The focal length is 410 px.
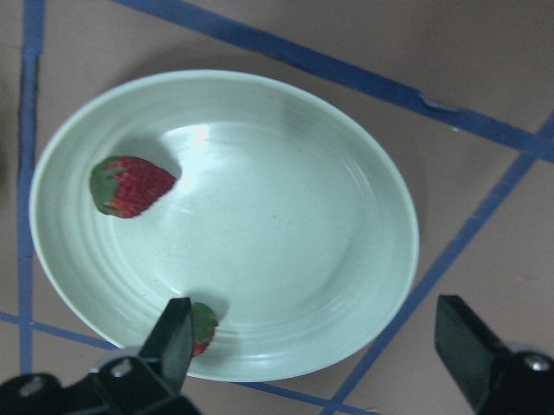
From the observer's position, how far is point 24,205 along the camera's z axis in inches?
9.11

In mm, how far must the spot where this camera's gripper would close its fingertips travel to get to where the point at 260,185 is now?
73

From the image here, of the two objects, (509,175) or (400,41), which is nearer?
(400,41)

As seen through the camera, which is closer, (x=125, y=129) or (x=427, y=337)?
(x=125, y=129)

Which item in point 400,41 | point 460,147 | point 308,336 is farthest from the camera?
point 308,336

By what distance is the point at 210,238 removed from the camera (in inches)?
8.97

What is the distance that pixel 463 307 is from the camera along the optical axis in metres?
0.13

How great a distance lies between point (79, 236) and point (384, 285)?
0.17 metres

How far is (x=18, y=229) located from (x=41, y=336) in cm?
10.0

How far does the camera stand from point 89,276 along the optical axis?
0.772 ft

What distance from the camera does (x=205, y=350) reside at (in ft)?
0.87

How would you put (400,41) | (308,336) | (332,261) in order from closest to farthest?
(400,41), (332,261), (308,336)

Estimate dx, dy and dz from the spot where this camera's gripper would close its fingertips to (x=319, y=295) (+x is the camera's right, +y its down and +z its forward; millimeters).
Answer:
(10, 15, 84)

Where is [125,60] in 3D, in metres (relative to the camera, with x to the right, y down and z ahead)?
(-0.071, -0.065, 0.181)

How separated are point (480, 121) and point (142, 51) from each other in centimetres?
15.5

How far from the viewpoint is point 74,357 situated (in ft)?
1.01

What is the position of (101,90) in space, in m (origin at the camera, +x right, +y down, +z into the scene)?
(-0.086, -0.055, 0.190)

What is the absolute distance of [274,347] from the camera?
262mm

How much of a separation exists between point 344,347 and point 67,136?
7.38 inches

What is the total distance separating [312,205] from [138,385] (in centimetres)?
13.5

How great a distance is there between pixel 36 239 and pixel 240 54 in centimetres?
13.8

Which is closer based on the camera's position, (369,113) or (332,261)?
(369,113)

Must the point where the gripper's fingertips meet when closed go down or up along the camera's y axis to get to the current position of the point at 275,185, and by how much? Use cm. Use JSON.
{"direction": "up", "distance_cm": 4.9}

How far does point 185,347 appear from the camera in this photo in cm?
13.5

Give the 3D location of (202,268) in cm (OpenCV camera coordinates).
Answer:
(-4.8, 3.7, 24.0)

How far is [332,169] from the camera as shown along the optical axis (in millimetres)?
196

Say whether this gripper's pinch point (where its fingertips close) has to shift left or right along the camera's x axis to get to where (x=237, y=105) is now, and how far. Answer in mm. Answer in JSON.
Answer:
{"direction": "left", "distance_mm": 32}
